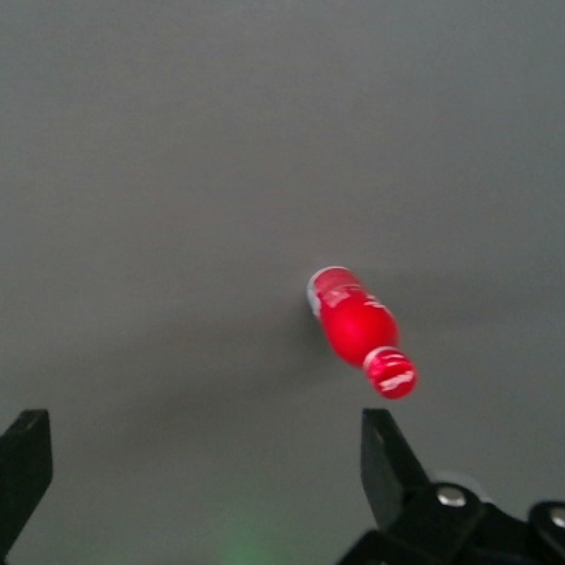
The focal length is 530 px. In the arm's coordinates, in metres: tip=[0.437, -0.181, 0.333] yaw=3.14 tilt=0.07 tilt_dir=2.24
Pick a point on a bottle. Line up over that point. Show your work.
Bottle: pixel (359, 324)
Spot straight below the gripper: (209, 229)
Gap right in the image ≈ 0.107 m
Gap up in the image ≈ -0.052 m
Image right, in the arm's axes = (cos(yaw), sin(yaw)) = (cos(3.14), sin(3.14)) = (-1.000, 0.002)
Image up, in the arm's axes = (-sin(yaw), cos(yaw)) = (-0.002, -1.000)
Move = gap right × image right + gap up × image up = 0.107 × (-1.000, 0.002) + (-0.052) × (-0.002, -1.000) = (-0.107, 0.052) m
Target = tip + move = (0.437, -0.181) + (-0.107, 0.052) = (0.330, -0.129) m
Length of the move = √((-0.107)² + 0.052²) = 0.119 m
Lined up before the move (within 0.02 m)? 0.119 ≥ 0.02, so no
